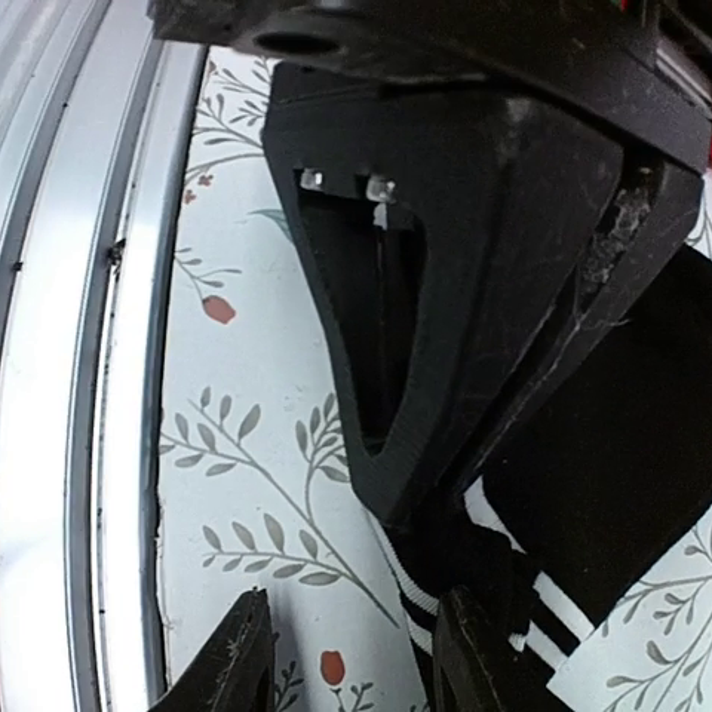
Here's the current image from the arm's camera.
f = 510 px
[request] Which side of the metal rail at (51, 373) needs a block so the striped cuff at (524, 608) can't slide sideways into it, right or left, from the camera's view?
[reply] right
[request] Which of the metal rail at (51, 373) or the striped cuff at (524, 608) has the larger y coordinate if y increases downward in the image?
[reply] the striped cuff
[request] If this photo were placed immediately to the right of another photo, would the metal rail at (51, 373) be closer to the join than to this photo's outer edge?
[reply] yes
